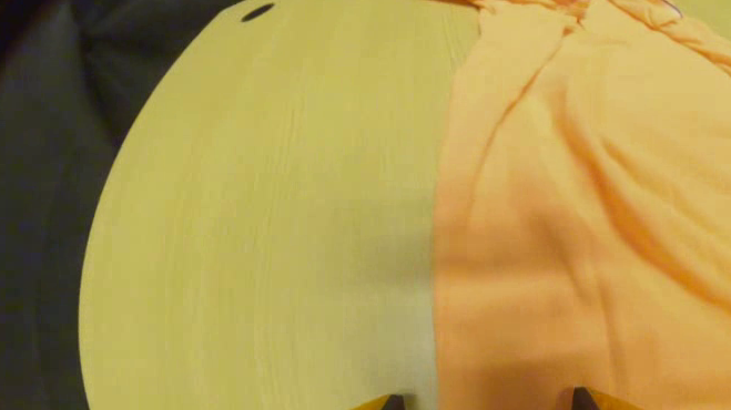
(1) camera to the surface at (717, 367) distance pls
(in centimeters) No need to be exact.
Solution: 8 cm
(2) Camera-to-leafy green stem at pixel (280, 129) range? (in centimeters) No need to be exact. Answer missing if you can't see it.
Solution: missing
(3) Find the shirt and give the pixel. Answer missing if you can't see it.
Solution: (617, 233)
